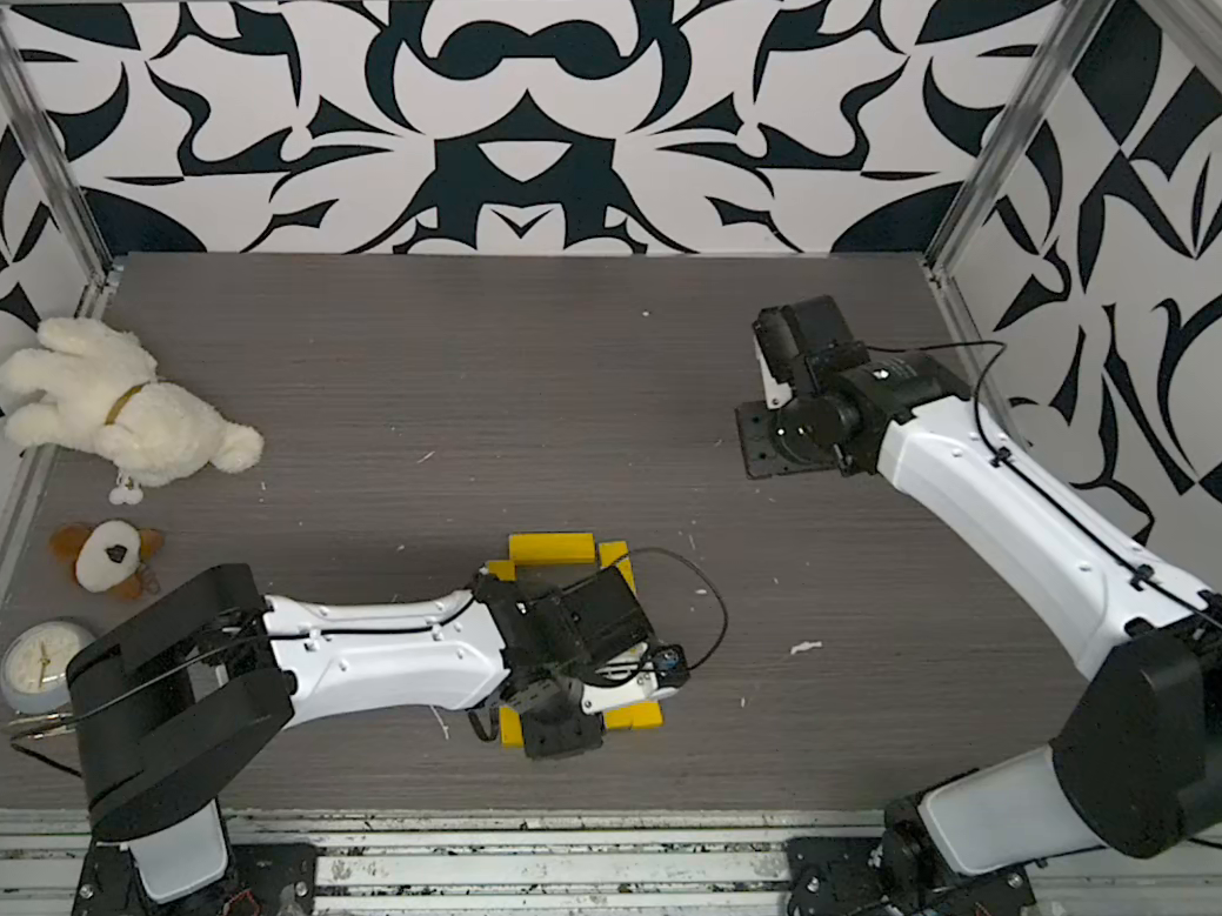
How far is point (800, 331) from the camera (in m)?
0.67
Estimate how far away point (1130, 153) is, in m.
0.93
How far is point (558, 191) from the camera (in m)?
1.19
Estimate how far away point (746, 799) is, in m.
0.81
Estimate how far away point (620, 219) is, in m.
1.22
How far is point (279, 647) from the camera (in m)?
0.47
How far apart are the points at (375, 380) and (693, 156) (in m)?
0.50
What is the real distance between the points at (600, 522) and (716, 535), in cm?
12.6
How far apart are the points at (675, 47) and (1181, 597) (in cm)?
76.2
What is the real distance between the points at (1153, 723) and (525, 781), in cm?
53.4
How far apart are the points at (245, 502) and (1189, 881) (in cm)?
95.9
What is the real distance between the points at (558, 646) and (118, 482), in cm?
58.5
